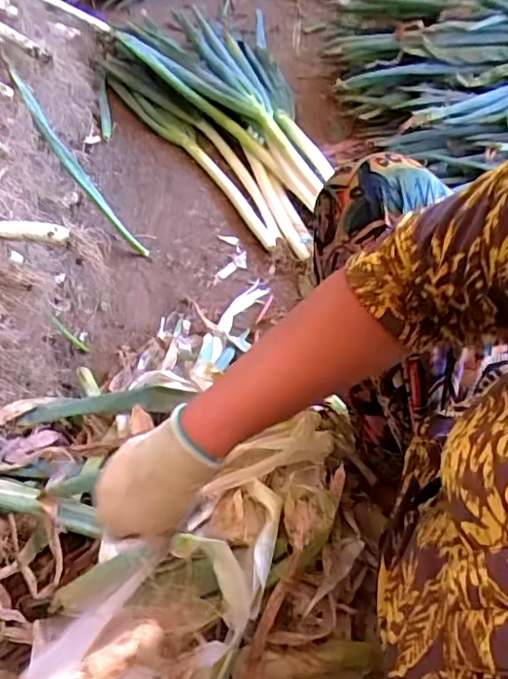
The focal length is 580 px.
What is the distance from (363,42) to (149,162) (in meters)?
0.548

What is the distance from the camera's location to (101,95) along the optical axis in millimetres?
1376

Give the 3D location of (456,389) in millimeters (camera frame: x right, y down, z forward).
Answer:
(178, 44, 503)

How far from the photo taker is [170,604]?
557 millimetres

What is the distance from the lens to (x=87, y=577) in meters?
0.575

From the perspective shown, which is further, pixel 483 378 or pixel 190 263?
pixel 190 263

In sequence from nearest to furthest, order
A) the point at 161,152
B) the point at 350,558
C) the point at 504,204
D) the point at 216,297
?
the point at 504,204 → the point at 350,558 → the point at 216,297 → the point at 161,152

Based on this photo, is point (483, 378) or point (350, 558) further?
point (350, 558)

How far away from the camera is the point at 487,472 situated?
11.34 inches

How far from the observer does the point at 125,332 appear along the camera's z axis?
1.003m

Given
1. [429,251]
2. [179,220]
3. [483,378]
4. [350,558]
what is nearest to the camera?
[429,251]

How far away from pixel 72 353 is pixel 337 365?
66.5 centimetres

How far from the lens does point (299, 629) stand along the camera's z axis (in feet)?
1.880

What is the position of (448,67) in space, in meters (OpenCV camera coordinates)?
(0.411, -0.575, 1.225)

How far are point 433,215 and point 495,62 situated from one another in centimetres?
105.8

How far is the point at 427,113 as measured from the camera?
1148 millimetres

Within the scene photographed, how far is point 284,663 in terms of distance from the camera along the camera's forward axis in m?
0.567

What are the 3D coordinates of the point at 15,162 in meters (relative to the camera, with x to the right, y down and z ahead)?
(-0.383, -0.283, 0.937)

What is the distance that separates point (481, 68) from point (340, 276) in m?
1.056

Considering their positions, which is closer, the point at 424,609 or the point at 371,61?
the point at 424,609

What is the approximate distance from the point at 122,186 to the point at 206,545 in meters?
0.879

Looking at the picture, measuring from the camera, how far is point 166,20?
5.052ft

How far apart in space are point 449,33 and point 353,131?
0.895 feet
